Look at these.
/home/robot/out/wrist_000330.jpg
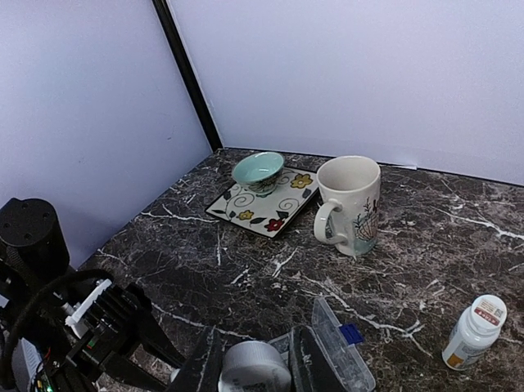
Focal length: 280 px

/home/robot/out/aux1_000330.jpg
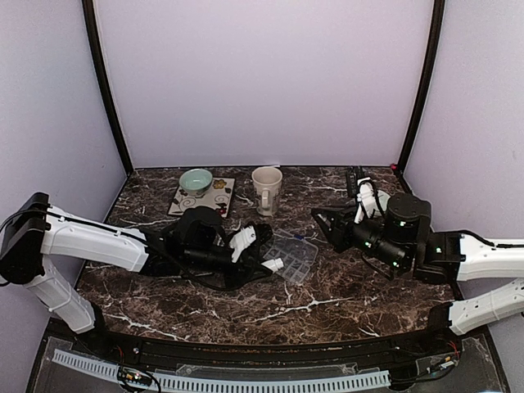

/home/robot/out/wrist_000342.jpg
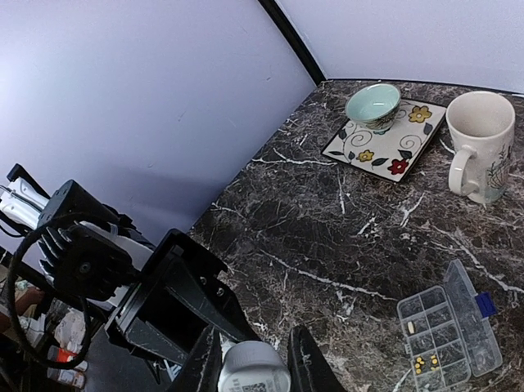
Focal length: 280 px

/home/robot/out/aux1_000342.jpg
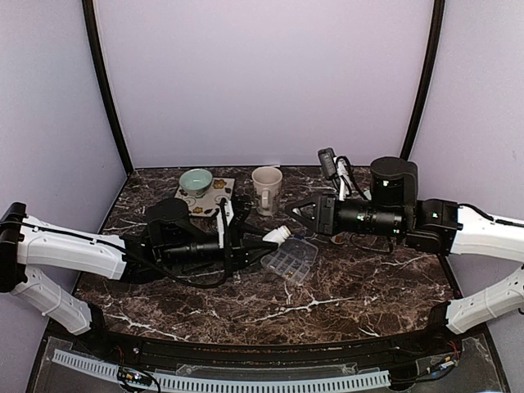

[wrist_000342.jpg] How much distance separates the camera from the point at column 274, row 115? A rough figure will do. 83 centimetres
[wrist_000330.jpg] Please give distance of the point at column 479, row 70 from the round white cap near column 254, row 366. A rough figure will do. 58 centimetres
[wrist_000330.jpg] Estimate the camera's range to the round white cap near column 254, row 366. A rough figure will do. 7 centimetres
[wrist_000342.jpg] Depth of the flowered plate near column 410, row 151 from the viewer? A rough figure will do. 44 centimetres
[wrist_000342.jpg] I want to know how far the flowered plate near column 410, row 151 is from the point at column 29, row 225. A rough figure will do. 61 centimetres
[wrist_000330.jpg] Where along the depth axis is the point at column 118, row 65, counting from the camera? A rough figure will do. 67 centimetres
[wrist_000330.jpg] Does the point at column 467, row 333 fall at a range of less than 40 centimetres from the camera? Yes
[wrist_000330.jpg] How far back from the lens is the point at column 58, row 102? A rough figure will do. 56 centimetres
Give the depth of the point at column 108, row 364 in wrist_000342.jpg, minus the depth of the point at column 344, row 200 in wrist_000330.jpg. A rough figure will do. 22 centimetres
